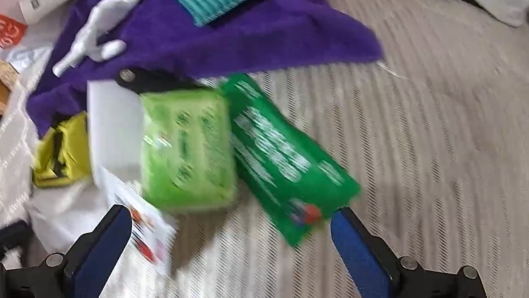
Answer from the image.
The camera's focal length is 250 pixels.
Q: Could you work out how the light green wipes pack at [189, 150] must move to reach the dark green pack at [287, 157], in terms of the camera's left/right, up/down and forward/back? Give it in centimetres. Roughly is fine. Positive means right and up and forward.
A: +6, -1, +1
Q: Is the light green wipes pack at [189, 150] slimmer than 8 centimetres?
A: Yes.
